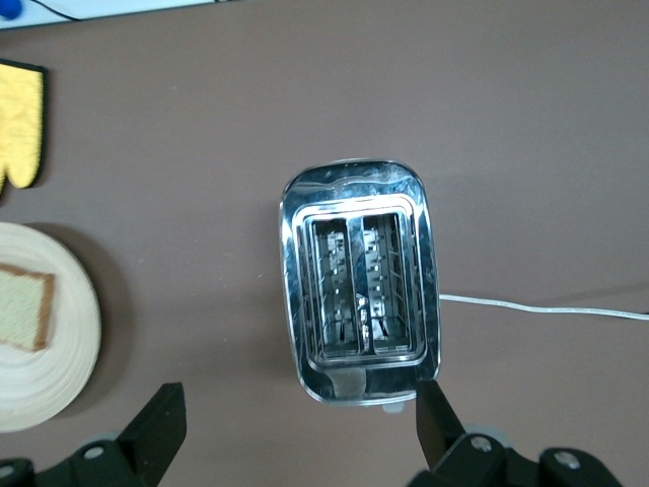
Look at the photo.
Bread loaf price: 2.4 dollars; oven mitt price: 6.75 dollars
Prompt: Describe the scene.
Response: A shiny metal toaster with two empty slots sits on a plain grey-brown surface, with a white cord running off to the right. On the left are a slice of bread on a pale plate and part of a yellow mitt with black trim. Two black gripper fingers show at the bottom edge.

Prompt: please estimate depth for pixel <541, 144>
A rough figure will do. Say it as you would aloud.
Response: Fifty-five centimetres

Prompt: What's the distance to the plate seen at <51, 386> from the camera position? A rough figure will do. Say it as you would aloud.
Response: Fifty-eight centimetres

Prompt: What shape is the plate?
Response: The plate is round.

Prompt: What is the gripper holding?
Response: Nothing, it's empty.

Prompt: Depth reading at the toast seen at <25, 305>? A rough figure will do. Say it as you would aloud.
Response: Fifty-eight centimetres

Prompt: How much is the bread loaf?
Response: 2.4 dollars

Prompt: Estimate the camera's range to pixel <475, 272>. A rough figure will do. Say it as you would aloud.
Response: Fifty-six centimetres

